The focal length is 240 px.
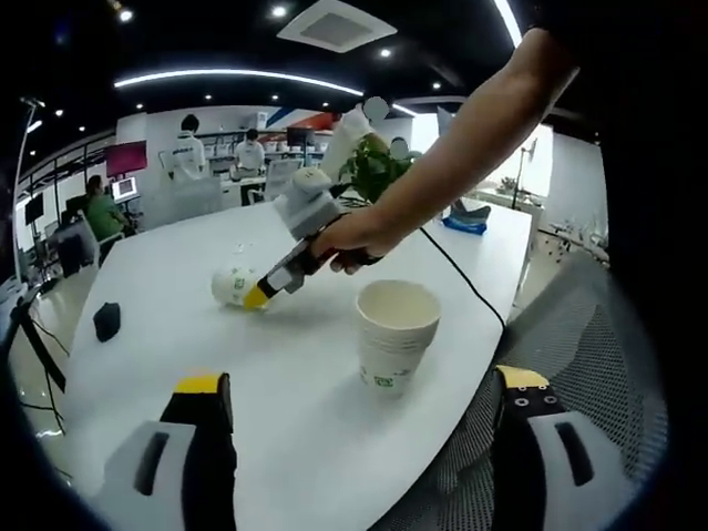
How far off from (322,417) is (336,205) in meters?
0.232

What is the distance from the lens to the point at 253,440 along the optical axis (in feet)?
0.516

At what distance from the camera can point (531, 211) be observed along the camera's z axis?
2.526 metres

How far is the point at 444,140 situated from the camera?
0.218 meters

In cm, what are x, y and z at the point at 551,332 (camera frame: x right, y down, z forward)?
(26.8, 9.1, 22.6)

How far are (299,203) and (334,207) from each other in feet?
0.133

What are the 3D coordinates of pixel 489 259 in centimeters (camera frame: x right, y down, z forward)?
(36.7, -1.5, 56.3)

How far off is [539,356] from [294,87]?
19.442 ft

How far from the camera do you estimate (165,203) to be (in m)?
0.814

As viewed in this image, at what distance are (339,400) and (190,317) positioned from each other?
0.894 ft

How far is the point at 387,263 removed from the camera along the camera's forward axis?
0.522 metres

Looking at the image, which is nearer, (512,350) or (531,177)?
(512,350)

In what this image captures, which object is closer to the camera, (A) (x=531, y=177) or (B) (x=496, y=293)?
(B) (x=496, y=293)

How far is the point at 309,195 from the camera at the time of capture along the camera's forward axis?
25.7 cm

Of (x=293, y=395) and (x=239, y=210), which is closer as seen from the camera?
(x=293, y=395)

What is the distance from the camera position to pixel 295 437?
0.168 meters

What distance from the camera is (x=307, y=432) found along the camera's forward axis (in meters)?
0.175

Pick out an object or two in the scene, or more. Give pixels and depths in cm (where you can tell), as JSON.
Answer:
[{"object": "single paper cup", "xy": [235, 285], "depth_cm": 31.2}, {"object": "mesh chair", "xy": [587, 332]}, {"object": "white table", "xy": [165, 265], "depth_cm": 46.1}, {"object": "potted plant", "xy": [371, 171], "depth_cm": 81.9}]
